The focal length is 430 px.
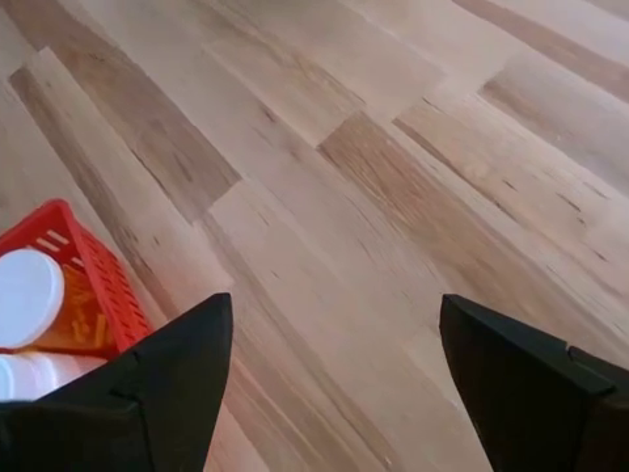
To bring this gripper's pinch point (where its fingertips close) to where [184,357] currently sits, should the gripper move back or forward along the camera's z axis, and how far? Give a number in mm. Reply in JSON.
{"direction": "back", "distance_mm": 37}

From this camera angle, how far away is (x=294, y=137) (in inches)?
10.49

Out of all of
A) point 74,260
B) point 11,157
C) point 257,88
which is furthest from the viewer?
point 11,157

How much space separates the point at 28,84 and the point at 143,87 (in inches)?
4.41

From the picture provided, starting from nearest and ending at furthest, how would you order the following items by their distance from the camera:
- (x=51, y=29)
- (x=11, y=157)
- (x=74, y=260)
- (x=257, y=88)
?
(x=74, y=260) < (x=257, y=88) < (x=11, y=157) < (x=51, y=29)

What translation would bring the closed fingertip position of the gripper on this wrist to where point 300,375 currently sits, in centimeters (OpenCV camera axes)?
(-1.5, 5.3, 10.8)

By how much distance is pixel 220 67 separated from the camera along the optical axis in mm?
299

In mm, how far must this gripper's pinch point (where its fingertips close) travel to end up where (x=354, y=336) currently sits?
114

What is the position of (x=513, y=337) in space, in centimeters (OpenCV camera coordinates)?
(3.7, 1.9, 7.9)

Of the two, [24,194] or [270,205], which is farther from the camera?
[24,194]

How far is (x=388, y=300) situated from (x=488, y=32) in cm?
17.8

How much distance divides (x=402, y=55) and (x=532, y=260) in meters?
0.15

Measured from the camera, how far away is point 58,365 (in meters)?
0.19

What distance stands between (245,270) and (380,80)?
14.4cm

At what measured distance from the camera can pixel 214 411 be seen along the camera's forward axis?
9.0 centimetres

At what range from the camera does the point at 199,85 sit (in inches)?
11.70

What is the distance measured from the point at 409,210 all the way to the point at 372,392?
97 mm

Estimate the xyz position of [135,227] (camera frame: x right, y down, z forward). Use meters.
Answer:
(-0.114, -0.005, 0.268)

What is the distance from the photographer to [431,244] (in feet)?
0.74

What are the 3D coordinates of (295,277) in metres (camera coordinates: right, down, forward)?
(-0.011, 0.023, 0.235)

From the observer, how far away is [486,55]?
0.26 meters

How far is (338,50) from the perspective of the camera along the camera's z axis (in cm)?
28.2

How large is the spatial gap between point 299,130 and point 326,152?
25mm

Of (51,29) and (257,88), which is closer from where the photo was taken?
(257,88)

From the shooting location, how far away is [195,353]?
7.8 centimetres

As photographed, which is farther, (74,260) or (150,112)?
(150,112)

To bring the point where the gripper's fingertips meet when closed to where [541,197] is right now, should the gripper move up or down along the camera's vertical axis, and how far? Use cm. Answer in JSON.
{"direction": "up", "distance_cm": 3.9}
